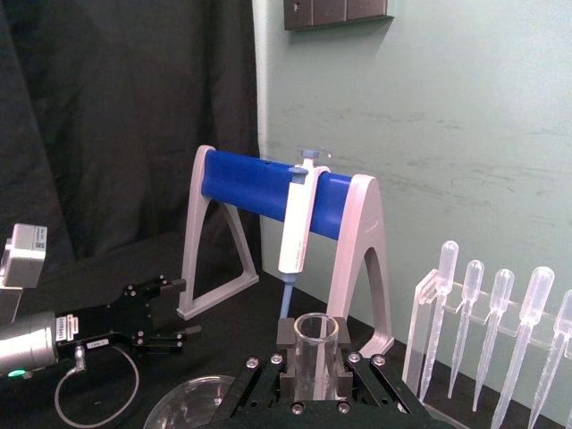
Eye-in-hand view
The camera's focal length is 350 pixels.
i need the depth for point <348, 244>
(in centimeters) Point <348, 244> sits about 36.3 cm away.
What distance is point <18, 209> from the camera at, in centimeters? Around 67.8 cm.
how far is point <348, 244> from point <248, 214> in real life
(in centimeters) It comes to 80.3 cm.
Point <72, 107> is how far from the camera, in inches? That's 26.9 in.
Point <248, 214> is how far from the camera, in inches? Maybe 45.1 in.
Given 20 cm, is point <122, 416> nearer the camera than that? No.
